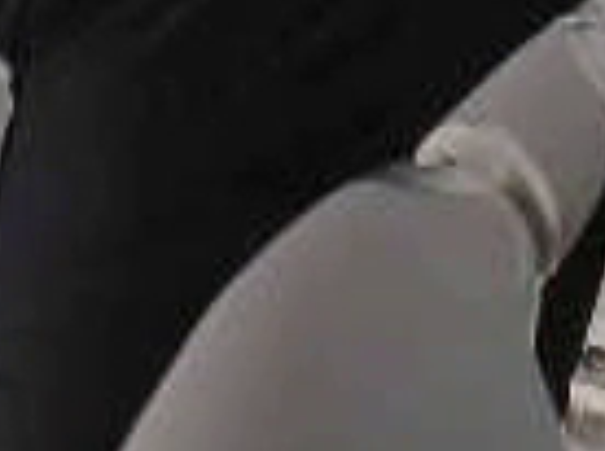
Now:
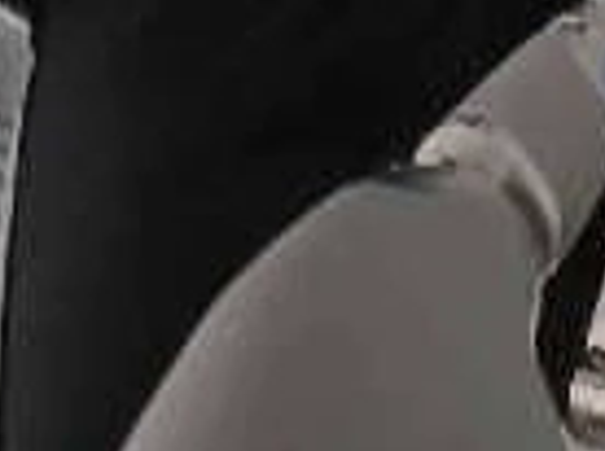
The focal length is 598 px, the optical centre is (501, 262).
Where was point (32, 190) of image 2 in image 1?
[5, 235]
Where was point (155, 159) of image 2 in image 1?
[129, 211]
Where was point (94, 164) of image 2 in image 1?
[68, 213]
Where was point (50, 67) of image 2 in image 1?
[29, 116]
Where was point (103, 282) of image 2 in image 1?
[71, 329]
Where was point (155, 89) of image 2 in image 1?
[132, 143]
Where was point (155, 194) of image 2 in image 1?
[127, 245]
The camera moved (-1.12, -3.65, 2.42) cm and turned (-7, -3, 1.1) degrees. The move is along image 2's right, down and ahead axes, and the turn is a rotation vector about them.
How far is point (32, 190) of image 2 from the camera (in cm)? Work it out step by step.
Match in image 1: (5, 235)
Lens distortion: too large to triangulate
Depth ≈ 127.5 cm
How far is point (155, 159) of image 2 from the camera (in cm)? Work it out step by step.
Match in image 1: (129, 211)
Lens distortion: too large to triangulate
Depth ≈ 101.6 cm
